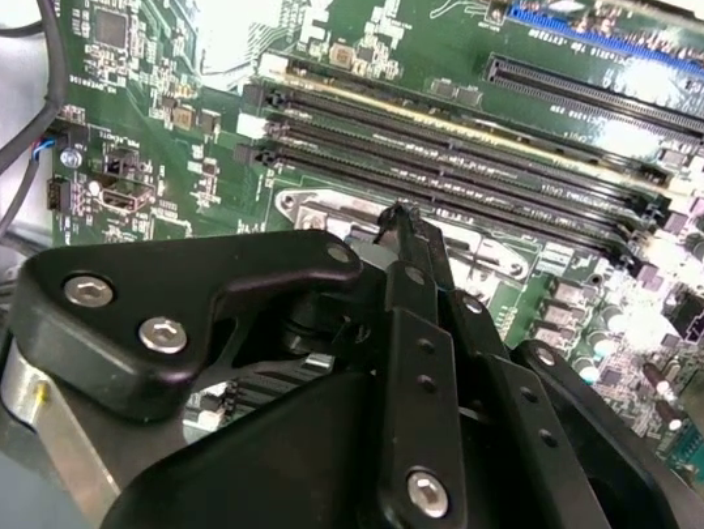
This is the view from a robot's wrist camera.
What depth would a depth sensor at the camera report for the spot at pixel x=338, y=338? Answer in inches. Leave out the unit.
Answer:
4.5
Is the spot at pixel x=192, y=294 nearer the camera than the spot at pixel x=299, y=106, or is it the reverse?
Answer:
spot at pixel x=192, y=294
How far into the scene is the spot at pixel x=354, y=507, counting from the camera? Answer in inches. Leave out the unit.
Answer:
2.6
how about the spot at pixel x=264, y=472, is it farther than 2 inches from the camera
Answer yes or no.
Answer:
Yes
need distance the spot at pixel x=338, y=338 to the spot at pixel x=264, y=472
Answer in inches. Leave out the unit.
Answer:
1.9
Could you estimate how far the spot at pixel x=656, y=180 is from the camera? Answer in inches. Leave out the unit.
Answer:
6.6
